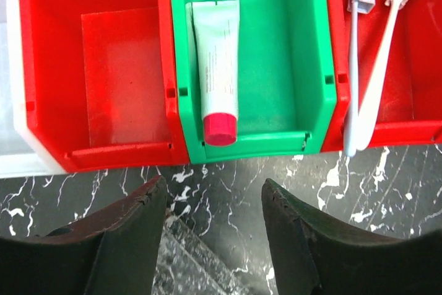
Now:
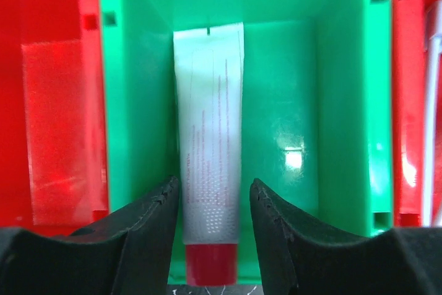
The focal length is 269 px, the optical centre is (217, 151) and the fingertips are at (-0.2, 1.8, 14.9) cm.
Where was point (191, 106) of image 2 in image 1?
[207, 42]
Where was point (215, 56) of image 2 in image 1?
[221, 17]
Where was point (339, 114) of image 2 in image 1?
[303, 40]
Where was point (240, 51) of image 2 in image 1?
[237, 15]
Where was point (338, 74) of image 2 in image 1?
[300, 18]
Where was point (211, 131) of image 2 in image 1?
[221, 54]
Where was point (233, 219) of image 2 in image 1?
[235, 102]
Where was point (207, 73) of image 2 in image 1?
[216, 26]
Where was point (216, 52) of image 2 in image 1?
[222, 15]
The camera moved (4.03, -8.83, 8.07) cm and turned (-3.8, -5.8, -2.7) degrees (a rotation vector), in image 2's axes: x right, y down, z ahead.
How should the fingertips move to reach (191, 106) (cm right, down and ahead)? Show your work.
Match in image 1: (207, 42)
Lens distortion: small
With the camera's turn undone = (207, 42) rotated by (3.8, 5.8, 2.7) degrees = (240, 21)
Parallax in y = 21 - 106 = -85 px
Pixels from centre = 21 - 151 = -130 px
Depth = (focal length * move down - pixels from centre * move ahead) / parallax = (269 * (-8.83) - (-130) * 8.07) / (-85) = (-2375.27 - (-1049.1)) / (-85) = -1326.17 / (-85) = 15.6 cm
Right of the camera = (x - centre x) * depth / focal length = (191 - 217) * 15.6 / 269 = -1.5 cm
Down from the camera = (y - centre y) * depth / focal length = (106 - 151) * 15.6 / 269 = -2.6 cm
From the fingertips = (right, down, depth) - fingertips = (-1.5, -2.6, 15.6) - (-0.2, 1.8, 14.9) = (-1.3, -4.4, 0.7) cm
Between the fingers? no
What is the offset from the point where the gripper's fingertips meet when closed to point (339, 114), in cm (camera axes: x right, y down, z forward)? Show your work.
Match in image 1: (303, 40)
Lens distortion: small
With the camera's turn undone = (303, 40) rotated by (3.8, 5.8, 2.7) degrees = (343, 19)
Parallax in y = 19 - 114 = -95 px
Pixels from centre = 19 - 151 = -132 px
Depth = (focal length * move down - pixels from centre * move ahead) / parallax = (269 * (-8.83) - (-132) * 8.07) / (-95) = (-2375.27 - (-1065.24)) / (-95) = -1310.03 / (-95) = 13.8 cm
Right of the camera = (x - centre x) * depth / focal length = (339 - 217) * 13.8 / 269 = 6.3 cm
Down from the camera = (y - centre y) * depth / focal length = (114 - 151) * 13.8 / 269 = -1.9 cm
From the fingertips = (right, down, depth) - fingertips = (6.3, -1.9, 13.8) - (-0.2, 1.8, 14.9) = (6.5, -3.7, -1.1) cm
Between the fingers? no
